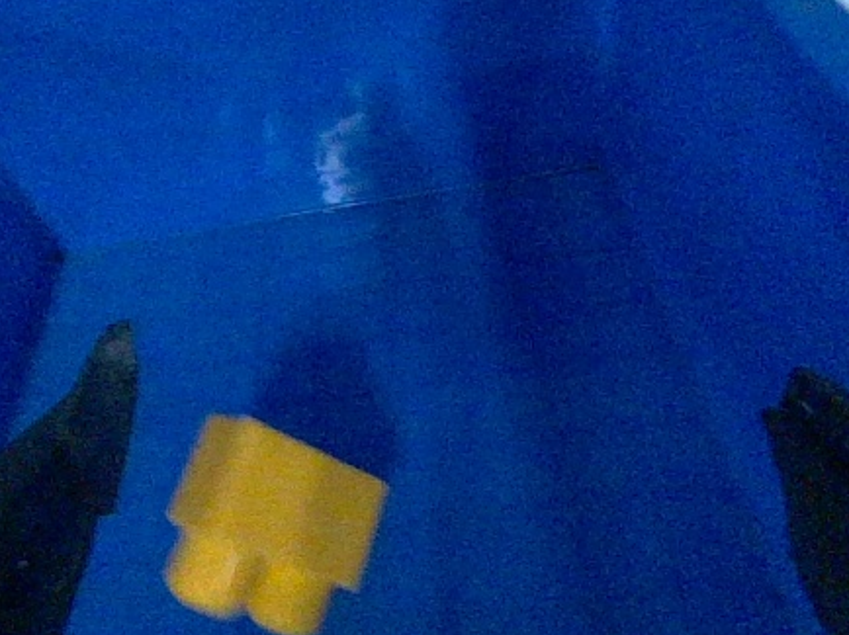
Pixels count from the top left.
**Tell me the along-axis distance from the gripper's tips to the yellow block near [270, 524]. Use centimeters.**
8.7 centimeters

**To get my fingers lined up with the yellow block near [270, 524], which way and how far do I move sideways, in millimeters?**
left 41 millimeters

